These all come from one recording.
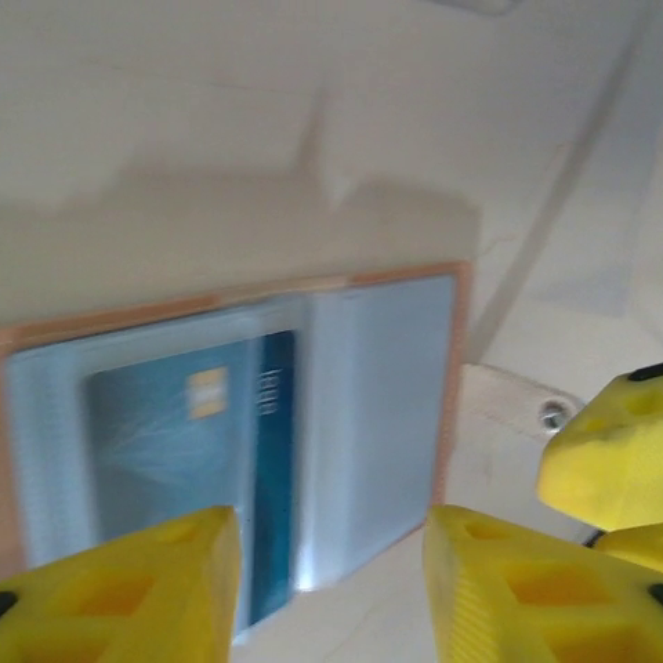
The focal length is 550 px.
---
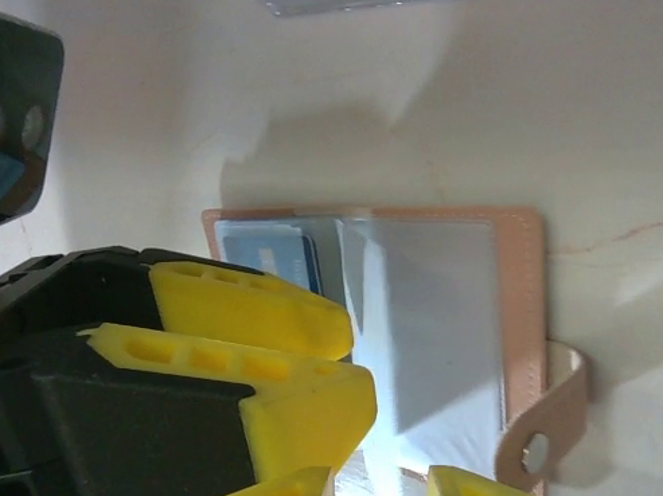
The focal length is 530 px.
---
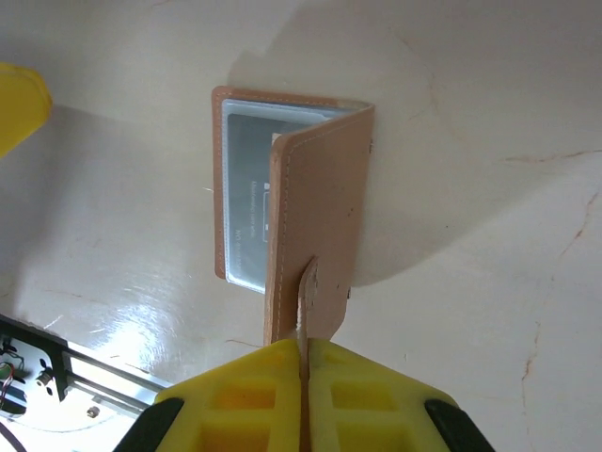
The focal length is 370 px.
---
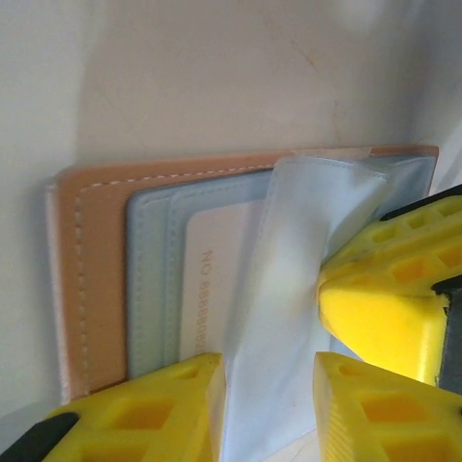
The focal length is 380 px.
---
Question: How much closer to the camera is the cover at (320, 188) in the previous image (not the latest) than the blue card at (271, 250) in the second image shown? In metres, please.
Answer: 0.085 m

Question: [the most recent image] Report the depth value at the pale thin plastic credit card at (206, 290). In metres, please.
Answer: roughly 0.090 m

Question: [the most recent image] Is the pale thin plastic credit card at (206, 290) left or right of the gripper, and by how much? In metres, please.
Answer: left by 0.015 m

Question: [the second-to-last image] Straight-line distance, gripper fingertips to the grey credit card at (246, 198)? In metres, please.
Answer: roughly 0.097 m

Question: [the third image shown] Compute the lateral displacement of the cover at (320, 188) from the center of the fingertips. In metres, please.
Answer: right by 0.005 m

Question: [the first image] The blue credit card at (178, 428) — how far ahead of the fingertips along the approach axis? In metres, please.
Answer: roughly 0.030 m

